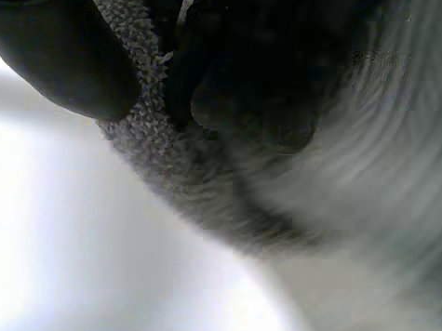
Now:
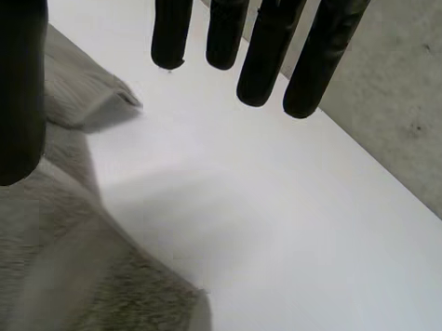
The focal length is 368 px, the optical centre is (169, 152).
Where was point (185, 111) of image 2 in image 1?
[94, 303]
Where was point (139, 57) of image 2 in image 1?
[65, 221]
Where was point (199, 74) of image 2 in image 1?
[128, 247]
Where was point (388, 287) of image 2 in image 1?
out of view
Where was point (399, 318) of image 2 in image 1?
out of view
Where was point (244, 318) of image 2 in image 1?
out of view
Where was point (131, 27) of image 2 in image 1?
[71, 180]
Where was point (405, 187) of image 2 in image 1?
out of view
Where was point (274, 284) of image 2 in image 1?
out of view
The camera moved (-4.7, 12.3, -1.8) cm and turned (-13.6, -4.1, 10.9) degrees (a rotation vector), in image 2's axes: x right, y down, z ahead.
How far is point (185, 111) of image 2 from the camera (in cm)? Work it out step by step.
Match in image 1: (94, 303)
Lens distortion: small
With the camera's turn undone = (94, 303) rotated by (13.6, 4.1, -10.9) degrees = (145, 216)
Shift in y = 216 − 111 = 105 px
Pixels from centre = 216 − 152 = 64 px
Depth = (focal length × move down − pixels from centre × move ahead) ÷ shift = (368 × 12.3 − 64 × (-1.8)) ÷ 105 = (4526.4 − (-115.2)) ÷ 105 = 4641.6 ÷ 105 = 44.2 cm
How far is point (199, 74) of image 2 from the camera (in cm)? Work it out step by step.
Match in image 1: (128, 247)
Lens distortion: small
With the camera's turn undone = (128, 247) rotated by (13.6, 4.1, -10.9) degrees = (165, 161)
Shift in y = 161 − 74 = 87 px
Pixels from centre = 161 − 152 = 9 px
Depth = (focal length × move down − pixels from centre × move ahead) ÷ shift = (368 × 12.3 − 9 × (-1.8)) ÷ 87 = (4526.4 − (-16.2)) ÷ 87 = 4542.6 ÷ 87 = 52.2 cm
